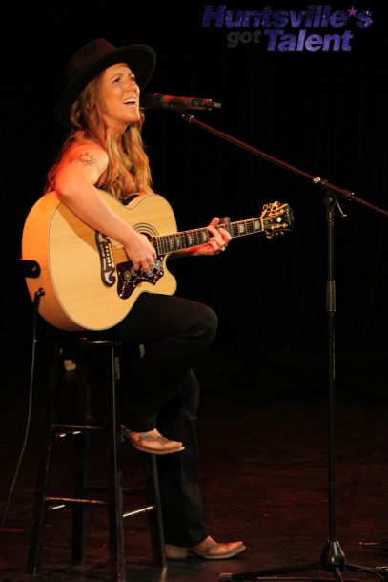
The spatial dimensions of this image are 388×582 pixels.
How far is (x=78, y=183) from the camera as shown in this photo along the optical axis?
712 centimetres

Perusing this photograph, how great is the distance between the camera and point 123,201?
25.0 ft

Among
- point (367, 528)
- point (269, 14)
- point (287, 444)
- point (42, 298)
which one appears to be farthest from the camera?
point (269, 14)

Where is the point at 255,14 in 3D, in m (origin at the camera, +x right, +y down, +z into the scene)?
(0.55, -2.44, 17.48)

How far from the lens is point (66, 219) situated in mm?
7137

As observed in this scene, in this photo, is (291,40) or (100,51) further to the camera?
(291,40)

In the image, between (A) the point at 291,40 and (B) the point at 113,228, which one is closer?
(B) the point at 113,228

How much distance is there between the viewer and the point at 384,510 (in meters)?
8.99

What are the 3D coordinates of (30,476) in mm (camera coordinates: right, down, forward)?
(-838, 953, 10181)

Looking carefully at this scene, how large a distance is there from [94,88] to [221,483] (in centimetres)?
278

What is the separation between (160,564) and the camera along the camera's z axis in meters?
7.73

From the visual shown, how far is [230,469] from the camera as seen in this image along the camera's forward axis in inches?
408

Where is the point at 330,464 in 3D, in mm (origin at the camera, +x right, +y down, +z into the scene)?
(484, 614, 7025)

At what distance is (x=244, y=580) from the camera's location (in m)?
7.22

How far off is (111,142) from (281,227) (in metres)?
0.97

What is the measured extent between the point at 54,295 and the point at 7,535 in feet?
5.71

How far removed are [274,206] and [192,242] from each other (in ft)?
2.27

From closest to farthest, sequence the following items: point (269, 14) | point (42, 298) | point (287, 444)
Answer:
point (42, 298), point (287, 444), point (269, 14)

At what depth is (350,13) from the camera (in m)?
17.3

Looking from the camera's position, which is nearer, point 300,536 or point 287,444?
point 300,536

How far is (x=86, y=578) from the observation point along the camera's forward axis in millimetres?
7469

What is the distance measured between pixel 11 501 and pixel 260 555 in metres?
1.88

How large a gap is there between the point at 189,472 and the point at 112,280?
110cm
